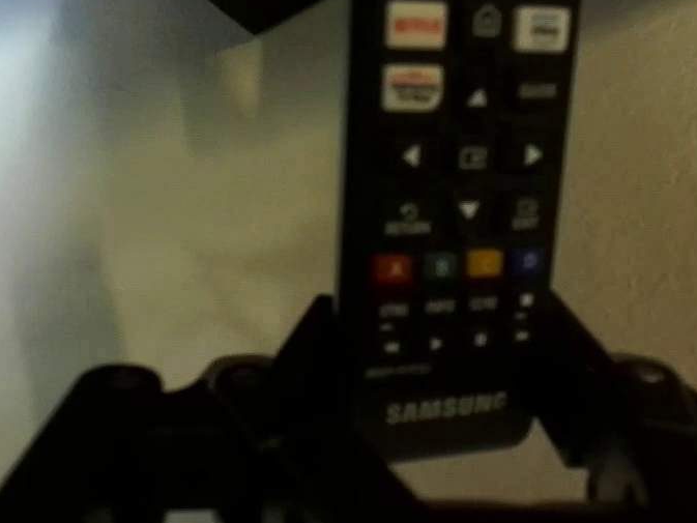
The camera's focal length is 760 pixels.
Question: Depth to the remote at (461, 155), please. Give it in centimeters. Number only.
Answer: 13.5

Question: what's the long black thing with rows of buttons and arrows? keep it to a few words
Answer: a samsung tv remote

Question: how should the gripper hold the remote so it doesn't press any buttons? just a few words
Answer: grip it by its side edges

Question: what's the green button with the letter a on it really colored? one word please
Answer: red

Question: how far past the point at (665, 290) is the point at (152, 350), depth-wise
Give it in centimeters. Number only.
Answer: 15.3

